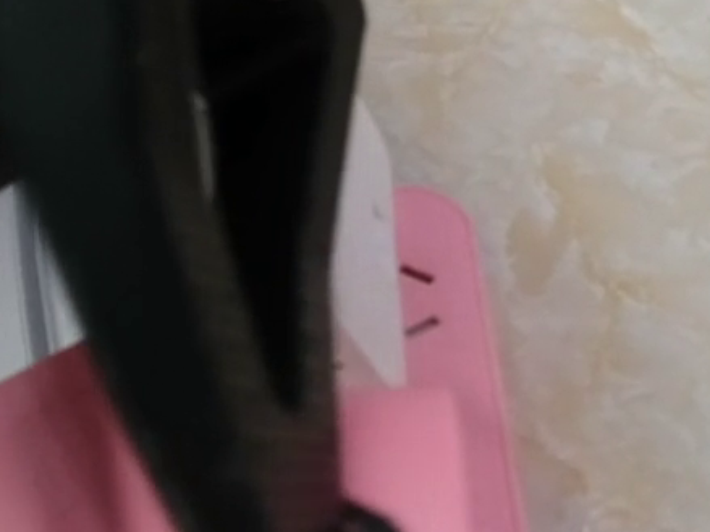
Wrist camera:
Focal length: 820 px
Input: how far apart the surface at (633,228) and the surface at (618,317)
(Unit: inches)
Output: 1.2
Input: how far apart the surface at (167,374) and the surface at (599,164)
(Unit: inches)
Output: 7.5
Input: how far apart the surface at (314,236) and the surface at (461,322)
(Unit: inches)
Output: 4.3
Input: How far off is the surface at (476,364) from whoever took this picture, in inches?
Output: 7.0
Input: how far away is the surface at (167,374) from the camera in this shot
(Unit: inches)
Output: 2.1
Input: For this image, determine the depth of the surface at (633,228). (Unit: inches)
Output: 8.1
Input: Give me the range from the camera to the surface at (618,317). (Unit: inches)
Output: 7.5
